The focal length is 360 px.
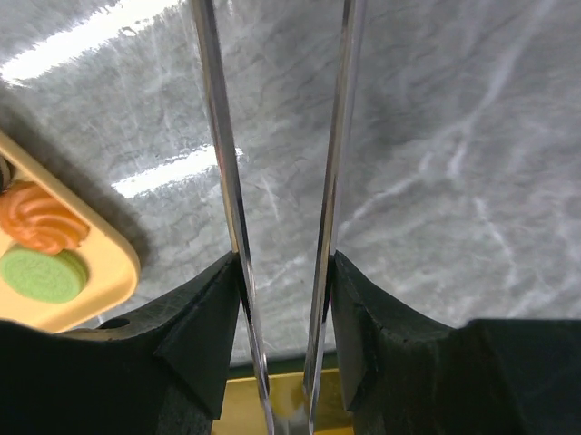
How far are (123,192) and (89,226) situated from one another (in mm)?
23

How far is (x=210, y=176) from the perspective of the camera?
0.179 m

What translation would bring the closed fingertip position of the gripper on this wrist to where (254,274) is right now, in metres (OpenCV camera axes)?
(-0.021, 0.018, 0.071)

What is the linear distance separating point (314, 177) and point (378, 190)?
35 mm

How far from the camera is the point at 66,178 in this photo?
17.6 cm

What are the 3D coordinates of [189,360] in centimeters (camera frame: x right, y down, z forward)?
(-2.5, 3.3, 8.2)

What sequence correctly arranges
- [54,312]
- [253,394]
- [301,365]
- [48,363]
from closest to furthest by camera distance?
[48,363], [54,312], [301,365], [253,394]

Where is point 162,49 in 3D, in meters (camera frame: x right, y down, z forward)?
(-0.055, -0.067, 0.143)

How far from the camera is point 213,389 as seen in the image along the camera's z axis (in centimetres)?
10.4

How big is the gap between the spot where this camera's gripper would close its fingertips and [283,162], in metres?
0.052

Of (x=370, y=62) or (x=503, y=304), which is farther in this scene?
(x=503, y=304)

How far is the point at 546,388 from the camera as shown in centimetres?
3.0

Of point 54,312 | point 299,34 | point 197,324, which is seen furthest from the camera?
point 54,312

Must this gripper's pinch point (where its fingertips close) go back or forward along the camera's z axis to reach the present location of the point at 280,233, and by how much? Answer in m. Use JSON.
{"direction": "forward", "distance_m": 0.053}

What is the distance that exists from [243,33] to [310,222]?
0.100 meters

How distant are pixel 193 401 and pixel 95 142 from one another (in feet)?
0.436

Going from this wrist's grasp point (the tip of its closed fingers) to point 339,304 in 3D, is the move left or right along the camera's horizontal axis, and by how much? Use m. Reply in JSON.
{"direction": "right", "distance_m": 0.019}

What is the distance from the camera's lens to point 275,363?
0.912ft

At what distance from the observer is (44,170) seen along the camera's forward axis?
165mm

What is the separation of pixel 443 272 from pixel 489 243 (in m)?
0.033

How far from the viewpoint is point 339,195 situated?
7.28 inches

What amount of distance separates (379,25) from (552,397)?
144 millimetres

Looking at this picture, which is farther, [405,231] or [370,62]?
[405,231]

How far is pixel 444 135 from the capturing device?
0.558ft

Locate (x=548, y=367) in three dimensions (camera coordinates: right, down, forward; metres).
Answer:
(0.022, 0.013, 0.031)

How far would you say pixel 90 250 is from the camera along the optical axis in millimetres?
199

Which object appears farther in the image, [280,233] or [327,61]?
[280,233]
